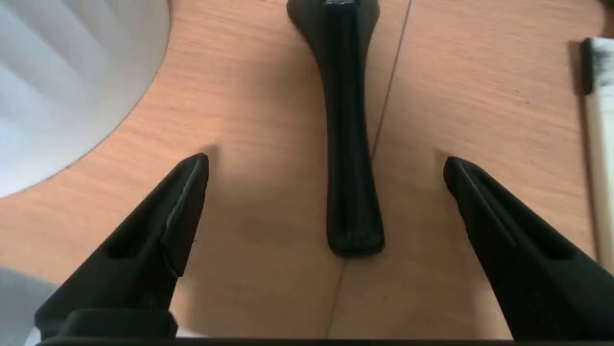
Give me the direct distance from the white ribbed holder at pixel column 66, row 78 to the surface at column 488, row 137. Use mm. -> ~190mm.
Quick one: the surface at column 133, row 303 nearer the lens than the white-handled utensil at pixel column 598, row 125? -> Yes.
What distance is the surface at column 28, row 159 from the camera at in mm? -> ~138mm.
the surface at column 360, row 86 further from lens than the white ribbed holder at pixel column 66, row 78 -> Yes.
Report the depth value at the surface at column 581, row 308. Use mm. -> ~62mm.
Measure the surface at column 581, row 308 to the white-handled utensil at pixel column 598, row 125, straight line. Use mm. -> ~139mm.
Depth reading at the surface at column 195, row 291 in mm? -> ~141mm.
